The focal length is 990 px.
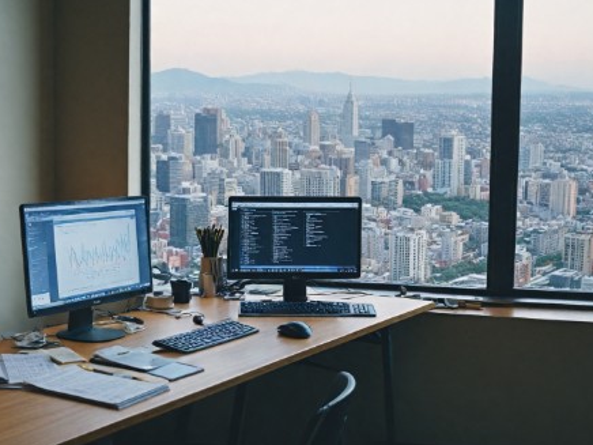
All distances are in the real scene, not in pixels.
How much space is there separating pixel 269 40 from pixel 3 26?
123 cm

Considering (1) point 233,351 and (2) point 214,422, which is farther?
(2) point 214,422

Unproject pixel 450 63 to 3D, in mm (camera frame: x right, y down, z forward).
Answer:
(698, -721, 4557)

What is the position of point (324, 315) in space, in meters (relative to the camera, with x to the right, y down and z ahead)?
(0.11, 0.37, 4.01)

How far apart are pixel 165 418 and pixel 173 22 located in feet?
6.21

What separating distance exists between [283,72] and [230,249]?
3.25 feet

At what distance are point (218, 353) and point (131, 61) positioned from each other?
5.92 feet

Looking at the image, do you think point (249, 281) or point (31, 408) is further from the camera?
point (249, 281)

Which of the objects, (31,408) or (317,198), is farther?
(317,198)

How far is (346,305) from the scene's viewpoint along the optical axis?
4.14 metres

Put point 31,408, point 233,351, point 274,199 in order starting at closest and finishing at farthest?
point 31,408 < point 233,351 < point 274,199

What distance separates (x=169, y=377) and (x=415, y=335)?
67.3 inches

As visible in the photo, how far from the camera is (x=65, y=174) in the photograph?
4.70 m

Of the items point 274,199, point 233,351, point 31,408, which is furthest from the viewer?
point 274,199

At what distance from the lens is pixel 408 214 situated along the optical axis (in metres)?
4.62

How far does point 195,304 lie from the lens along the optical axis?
13.8 feet

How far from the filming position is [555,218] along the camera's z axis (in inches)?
177

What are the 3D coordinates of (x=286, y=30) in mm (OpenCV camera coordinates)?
(-49, -902, 4693)

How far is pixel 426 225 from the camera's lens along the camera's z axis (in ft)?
15.1

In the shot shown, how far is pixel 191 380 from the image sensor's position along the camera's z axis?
9.94 feet

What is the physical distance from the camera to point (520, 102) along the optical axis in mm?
4500

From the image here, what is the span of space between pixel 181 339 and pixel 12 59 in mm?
1696

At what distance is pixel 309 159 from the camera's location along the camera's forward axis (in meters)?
4.69
